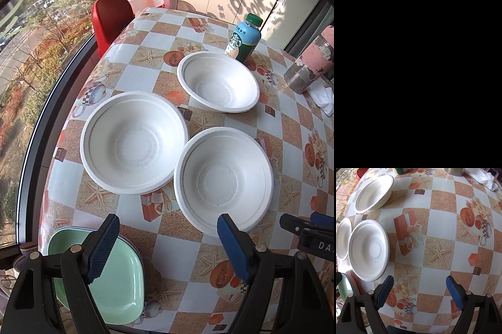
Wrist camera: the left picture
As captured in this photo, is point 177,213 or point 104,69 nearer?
point 177,213

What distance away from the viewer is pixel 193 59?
0.689 ft

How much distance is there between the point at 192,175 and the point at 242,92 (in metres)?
0.163

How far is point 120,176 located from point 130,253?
97 millimetres

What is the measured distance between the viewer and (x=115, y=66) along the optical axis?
0.778 ft

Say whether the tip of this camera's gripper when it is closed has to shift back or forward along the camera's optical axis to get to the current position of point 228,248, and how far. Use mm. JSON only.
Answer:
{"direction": "back", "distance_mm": 45}

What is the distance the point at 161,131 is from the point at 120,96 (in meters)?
0.073

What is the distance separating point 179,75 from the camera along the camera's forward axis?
196 millimetres

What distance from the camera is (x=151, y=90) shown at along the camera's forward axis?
237 millimetres

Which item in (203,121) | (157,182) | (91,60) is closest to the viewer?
(157,182)

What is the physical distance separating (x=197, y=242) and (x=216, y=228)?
0.166 ft

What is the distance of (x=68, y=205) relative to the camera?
0.634 feet

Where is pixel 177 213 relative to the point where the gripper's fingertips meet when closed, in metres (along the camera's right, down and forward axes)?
(0.013, 0.020, 0.076)

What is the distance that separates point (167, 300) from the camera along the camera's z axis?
0.578 feet

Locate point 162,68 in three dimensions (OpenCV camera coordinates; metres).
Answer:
(-0.008, -0.180, 0.247)

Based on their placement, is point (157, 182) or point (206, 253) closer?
point (157, 182)

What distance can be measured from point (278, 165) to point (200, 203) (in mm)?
157

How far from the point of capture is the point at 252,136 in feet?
0.755

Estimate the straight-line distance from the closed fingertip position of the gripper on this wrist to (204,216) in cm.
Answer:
7.9

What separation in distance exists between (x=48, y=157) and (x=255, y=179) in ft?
2.885

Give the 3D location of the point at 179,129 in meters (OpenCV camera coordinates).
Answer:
(0.014, -0.045, 0.182)

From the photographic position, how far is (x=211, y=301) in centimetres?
17.6

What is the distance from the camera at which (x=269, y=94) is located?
251mm

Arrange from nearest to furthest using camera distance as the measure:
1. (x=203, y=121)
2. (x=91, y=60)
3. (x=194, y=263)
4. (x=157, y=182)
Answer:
(x=157, y=182), (x=194, y=263), (x=203, y=121), (x=91, y=60)

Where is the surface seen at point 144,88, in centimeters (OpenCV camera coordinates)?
(-3.7, -12.9, 23.6)

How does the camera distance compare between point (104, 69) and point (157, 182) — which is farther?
point (104, 69)

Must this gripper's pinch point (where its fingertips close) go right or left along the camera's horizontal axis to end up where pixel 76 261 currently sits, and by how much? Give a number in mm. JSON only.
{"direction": "left", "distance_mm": 44}
